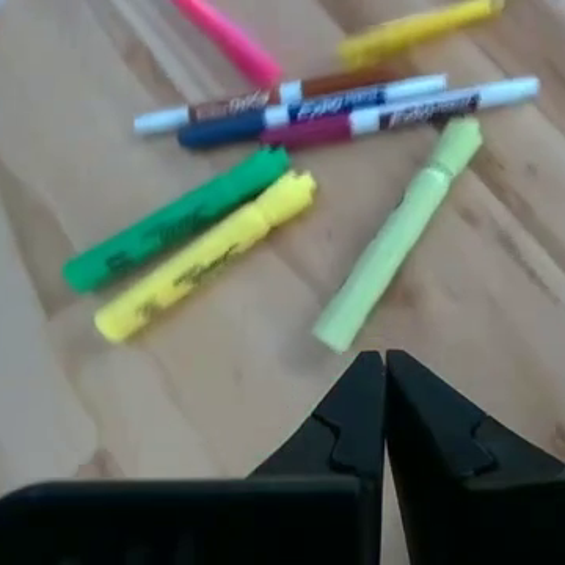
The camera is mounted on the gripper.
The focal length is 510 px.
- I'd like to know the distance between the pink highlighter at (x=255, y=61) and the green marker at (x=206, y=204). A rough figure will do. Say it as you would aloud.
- Eight centimetres.
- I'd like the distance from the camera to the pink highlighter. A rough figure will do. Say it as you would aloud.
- Twenty-six centimetres.
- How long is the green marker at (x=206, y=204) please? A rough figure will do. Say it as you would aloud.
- Twelve centimetres.
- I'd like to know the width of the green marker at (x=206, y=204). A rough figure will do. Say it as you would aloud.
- Two centimetres.
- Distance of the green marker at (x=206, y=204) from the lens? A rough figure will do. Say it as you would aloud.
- Twenty-four centimetres.
